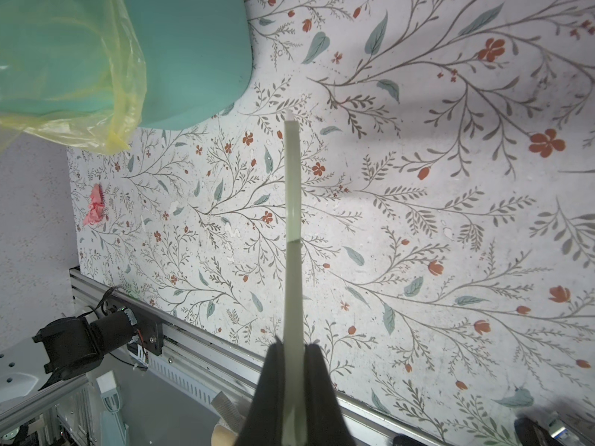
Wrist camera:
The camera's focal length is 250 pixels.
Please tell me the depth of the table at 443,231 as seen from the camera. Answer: 21.9 cm
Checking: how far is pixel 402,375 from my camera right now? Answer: 25.5 cm
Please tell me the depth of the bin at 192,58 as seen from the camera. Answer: 21.8 cm
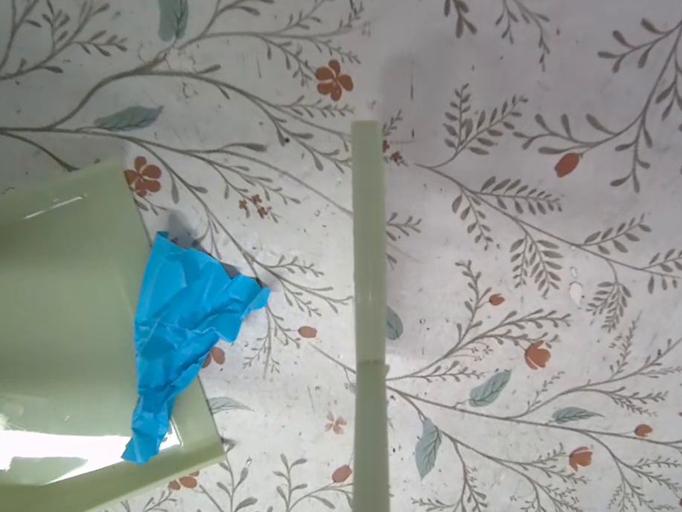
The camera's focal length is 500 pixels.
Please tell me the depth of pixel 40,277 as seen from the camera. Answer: 22.3 cm
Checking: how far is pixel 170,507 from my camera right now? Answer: 24.7 cm
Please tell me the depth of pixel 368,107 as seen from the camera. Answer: 21.1 cm
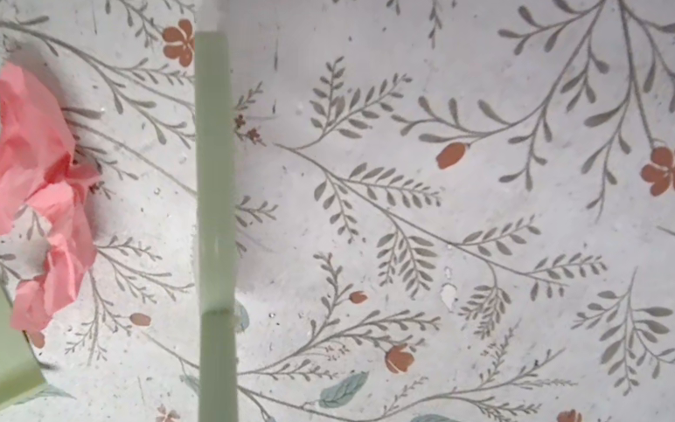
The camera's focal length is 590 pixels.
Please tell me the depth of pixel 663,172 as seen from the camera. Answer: 24.3 cm
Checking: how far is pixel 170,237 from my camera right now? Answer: 21.4 cm
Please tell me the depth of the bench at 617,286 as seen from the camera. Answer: 25.5 cm
